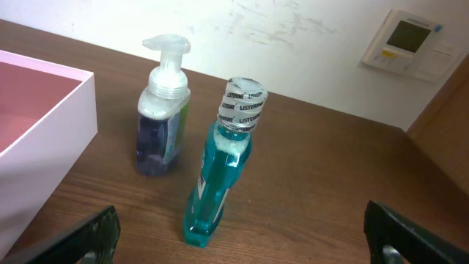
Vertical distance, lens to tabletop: 24.5 centimetres.
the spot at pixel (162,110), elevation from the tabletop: 9.9 centimetres.
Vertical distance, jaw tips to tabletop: 16.5 centimetres.
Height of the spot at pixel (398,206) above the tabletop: 0.0 centimetres.
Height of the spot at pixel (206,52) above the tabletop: 5.6 centimetres.
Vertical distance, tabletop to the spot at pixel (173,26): 9.3 centimetres.
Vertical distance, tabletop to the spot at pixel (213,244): 0.0 centimetres.
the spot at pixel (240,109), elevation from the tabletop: 16.3 centimetres.
